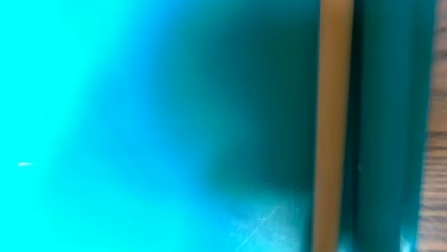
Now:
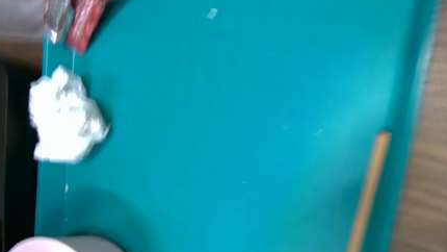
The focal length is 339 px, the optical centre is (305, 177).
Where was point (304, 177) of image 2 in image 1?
[162, 109]
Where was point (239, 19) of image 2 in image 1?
out of view
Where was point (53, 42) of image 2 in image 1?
out of view
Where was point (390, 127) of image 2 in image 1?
out of view
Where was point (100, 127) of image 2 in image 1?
out of view
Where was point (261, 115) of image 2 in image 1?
out of view
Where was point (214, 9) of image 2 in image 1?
out of view
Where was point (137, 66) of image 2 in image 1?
out of view
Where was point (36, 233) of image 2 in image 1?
out of view
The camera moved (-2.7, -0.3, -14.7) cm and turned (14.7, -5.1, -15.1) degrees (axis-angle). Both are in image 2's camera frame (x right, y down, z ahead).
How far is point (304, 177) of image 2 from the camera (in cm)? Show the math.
In image 1: (162, 109)
Lens distortion: small
Without the rotation = (162, 109) rotated by (-14.7, 5.1, 15.1) degrees = (210, 168)
Shift in x = 210 - 304 = -94 px
Pixels from centre = 210 - 305 = -95 px
Depth = (focal length · move right - pixels from centre · move ahead) / shift = (339 · (-2.7) - (-95) · (-14.7)) / (-94) = (-915.3 - 1396.5) / (-94) = -2311.8 / (-94) = 24.6 cm
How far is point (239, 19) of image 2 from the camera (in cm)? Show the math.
In image 1: out of view, so can't triangulate
Depth ≈ 24.5 cm
